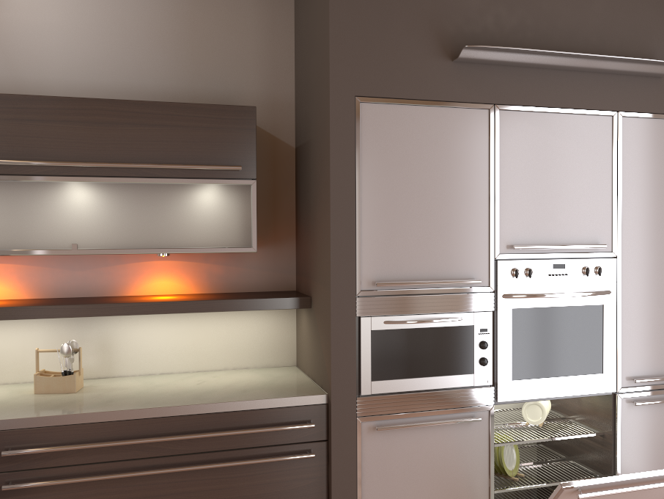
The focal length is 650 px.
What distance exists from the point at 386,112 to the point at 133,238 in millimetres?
1103

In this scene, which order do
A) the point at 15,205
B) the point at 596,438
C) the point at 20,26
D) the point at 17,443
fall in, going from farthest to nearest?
the point at 596,438 > the point at 20,26 > the point at 15,205 > the point at 17,443

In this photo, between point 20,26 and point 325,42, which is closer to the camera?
point 325,42

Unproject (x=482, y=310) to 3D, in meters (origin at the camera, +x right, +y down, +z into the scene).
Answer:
(0.61, 0.25, 2.65)

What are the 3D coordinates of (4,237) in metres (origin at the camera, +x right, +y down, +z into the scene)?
(-1.21, -0.04, 2.42)

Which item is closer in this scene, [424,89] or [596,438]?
[424,89]

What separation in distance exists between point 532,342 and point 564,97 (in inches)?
40.9

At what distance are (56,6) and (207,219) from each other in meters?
1.12

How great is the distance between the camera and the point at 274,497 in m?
2.47

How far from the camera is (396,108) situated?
99.6 inches

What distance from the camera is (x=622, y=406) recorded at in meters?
2.85

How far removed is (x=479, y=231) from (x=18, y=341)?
1962 millimetres

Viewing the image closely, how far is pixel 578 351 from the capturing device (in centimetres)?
277

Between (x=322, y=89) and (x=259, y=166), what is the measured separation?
0.59 meters

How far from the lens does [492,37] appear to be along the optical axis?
2625mm

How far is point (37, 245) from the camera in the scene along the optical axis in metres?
2.45

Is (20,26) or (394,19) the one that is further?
(20,26)

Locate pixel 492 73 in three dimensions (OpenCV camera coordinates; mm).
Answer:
(655, -714, 2630)

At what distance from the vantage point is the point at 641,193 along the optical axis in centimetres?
285

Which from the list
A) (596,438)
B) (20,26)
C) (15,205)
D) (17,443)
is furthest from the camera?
(596,438)

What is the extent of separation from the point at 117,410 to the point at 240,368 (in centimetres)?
76

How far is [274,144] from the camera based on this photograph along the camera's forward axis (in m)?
3.00

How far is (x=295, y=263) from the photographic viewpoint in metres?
3.04
